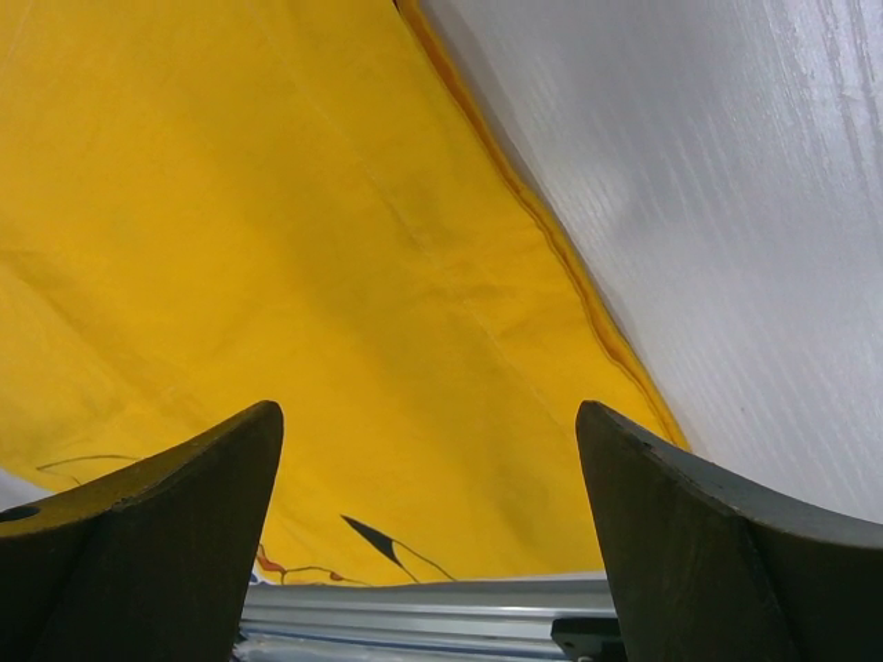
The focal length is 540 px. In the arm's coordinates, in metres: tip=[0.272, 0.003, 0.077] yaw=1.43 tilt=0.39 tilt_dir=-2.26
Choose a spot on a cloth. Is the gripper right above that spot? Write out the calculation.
Cloth: at (255, 206)
Spot straight below the gripper: (489, 285)
Offset right in the image ≈ -0.094 m
Offset up in the image ≈ 0.016 m
Image right, in the arm's axes = (cos(yaw), sin(yaw)) = (cos(1.43), sin(1.43)) = (0.140, 0.990)
Image up, in the arm's axes = (-sin(yaw), cos(yaw)) = (-0.990, 0.140)
Move = offset right * image right + offset up * image up = -0.094 * (0.140, 0.990) + 0.016 * (-0.990, 0.140) = (-0.029, -0.091) m
Target = tip + move = (0.272, 0.003) + (-0.029, -0.091) = (0.243, -0.088) m
Length of the move = sqrt((-0.029)^2 + (-0.091)^2) = 0.096 m
Lined up (within 0.02 m)? 0.096 >= 0.02, so no
